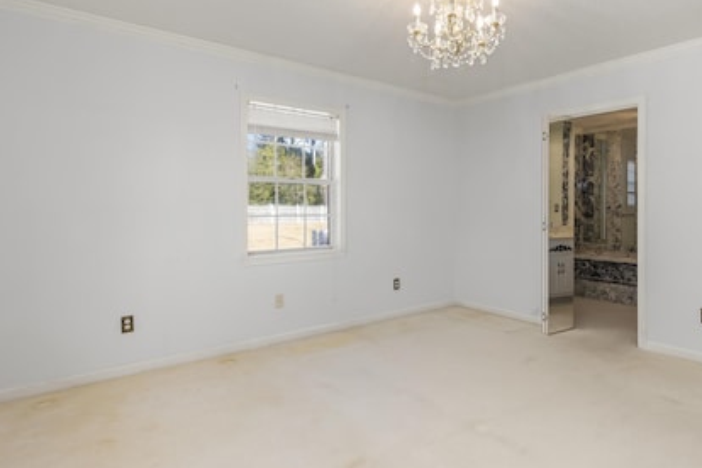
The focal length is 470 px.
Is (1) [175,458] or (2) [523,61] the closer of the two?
(1) [175,458]

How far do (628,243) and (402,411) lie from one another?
18.1ft

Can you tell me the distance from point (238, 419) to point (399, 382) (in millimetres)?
1066

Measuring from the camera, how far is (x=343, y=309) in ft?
15.0

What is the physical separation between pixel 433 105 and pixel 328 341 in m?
2.81

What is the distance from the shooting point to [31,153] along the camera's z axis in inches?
122

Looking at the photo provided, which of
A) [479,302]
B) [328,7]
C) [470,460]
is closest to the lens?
[470,460]

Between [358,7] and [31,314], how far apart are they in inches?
110

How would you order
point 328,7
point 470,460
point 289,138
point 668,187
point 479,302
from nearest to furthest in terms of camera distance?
point 470,460, point 328,7, point 668,187, point 289,138, point 479,302

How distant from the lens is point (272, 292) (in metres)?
4.12

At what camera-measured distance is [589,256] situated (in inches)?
239

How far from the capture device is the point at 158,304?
3.59m

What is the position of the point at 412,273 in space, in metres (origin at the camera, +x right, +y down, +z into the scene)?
(0.69, 0.43, 5.09)

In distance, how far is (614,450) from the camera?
7.20 ft

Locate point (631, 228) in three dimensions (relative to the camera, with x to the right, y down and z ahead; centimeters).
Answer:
(418, -9, 661)

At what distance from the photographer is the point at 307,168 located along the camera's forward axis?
437cm

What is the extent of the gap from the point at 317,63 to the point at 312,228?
1480 mm

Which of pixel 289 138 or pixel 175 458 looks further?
pixel 289 138

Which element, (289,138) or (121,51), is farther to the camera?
(289,138)

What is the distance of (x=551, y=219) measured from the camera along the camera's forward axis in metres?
5.53

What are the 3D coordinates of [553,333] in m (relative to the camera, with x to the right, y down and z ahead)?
(1.89, 0.92, 4.22)

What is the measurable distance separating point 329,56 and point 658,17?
2.43 m

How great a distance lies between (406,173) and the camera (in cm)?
498
